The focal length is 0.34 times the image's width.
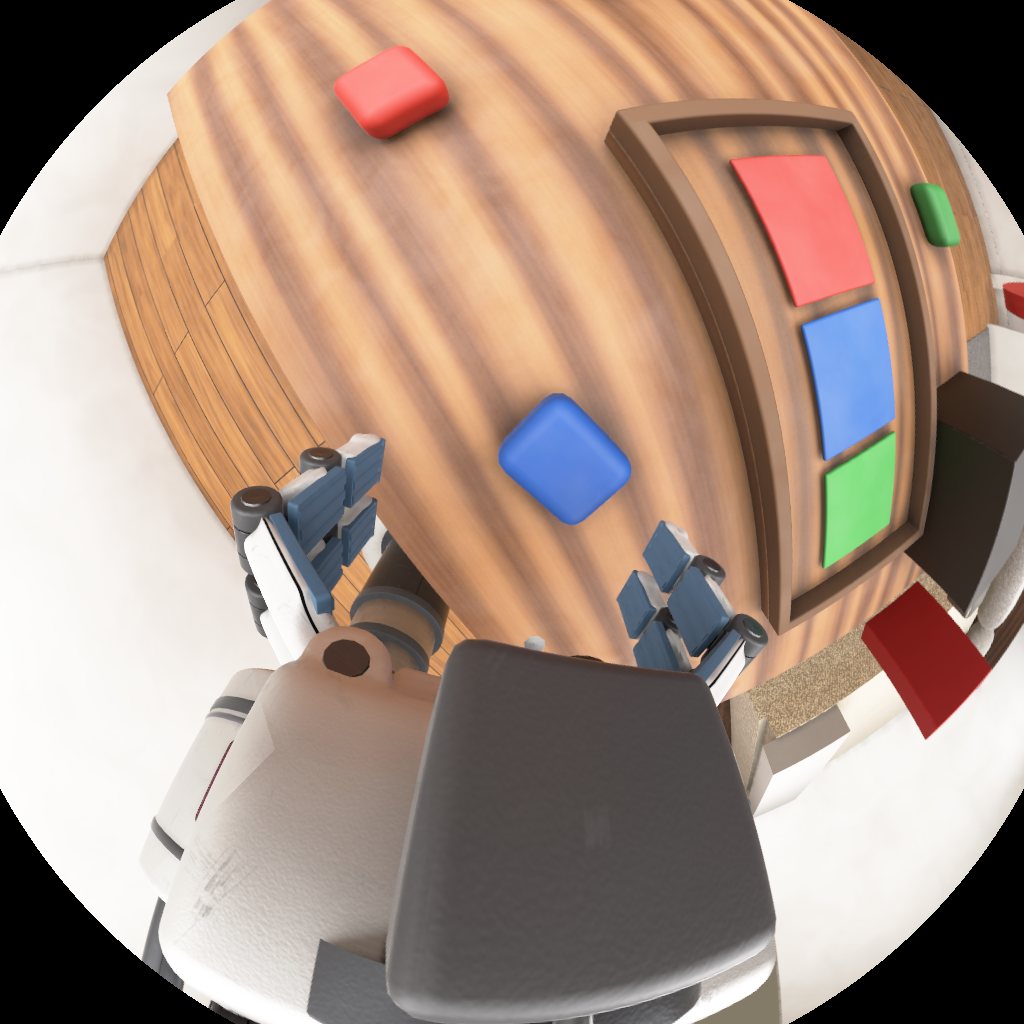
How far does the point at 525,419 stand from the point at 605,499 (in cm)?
5.8

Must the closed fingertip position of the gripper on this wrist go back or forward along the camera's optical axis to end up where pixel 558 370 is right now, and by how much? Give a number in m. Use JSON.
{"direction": "forward", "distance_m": 0.023}

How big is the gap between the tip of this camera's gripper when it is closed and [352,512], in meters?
0.067

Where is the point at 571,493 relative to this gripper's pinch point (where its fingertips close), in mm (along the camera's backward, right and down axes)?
(-23, 29, -16)

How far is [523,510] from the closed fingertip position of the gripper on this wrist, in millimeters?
63

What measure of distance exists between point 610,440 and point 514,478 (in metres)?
0.052

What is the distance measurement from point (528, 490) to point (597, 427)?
0.047 m

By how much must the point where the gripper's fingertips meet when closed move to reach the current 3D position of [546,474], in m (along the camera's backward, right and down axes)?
(-0.019, 0.016, -0.025)

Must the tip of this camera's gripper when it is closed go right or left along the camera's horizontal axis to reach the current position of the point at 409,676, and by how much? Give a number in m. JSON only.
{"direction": "left", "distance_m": 0.018}

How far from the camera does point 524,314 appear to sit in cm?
15.9

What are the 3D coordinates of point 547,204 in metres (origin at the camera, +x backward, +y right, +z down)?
(-0.129, 0.018, -0.156)

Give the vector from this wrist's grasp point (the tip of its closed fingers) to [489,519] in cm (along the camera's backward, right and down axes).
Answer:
(-6.6, -1.4, -0.2)

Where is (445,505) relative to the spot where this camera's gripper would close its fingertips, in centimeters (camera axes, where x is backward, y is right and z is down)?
(-6.3, -4.1, -1.1)

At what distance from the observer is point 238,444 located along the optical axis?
103.5cm

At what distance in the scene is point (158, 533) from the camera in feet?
2.886

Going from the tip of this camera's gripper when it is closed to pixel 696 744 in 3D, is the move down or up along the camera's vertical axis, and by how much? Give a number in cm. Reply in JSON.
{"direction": "down", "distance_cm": 1.6}

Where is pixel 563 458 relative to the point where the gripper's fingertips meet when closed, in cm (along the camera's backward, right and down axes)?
(-1.5, 2.4, -3.2)

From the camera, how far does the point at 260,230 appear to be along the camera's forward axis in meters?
0.128

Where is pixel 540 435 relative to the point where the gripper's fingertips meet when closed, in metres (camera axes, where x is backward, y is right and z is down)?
(-0.010, 0.013, -0.042)

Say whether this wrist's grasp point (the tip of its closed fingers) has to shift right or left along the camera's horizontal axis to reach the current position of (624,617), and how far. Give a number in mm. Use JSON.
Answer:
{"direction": "right", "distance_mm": 51}
